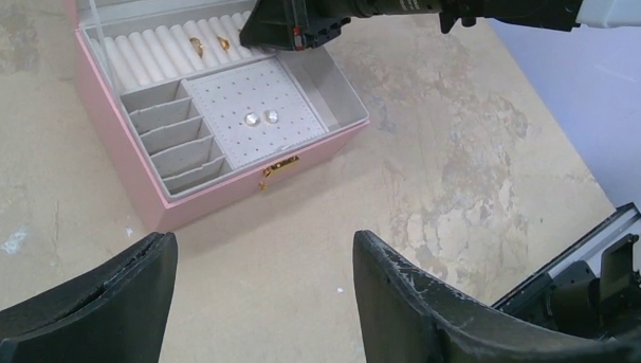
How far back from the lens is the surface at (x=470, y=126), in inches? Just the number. 26.3
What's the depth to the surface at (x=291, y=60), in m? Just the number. 0.471
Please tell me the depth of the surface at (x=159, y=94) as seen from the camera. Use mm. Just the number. 377
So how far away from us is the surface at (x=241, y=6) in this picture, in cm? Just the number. 45.6
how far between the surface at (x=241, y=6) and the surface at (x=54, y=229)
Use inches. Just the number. 10.9
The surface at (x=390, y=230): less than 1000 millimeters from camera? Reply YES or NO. YES
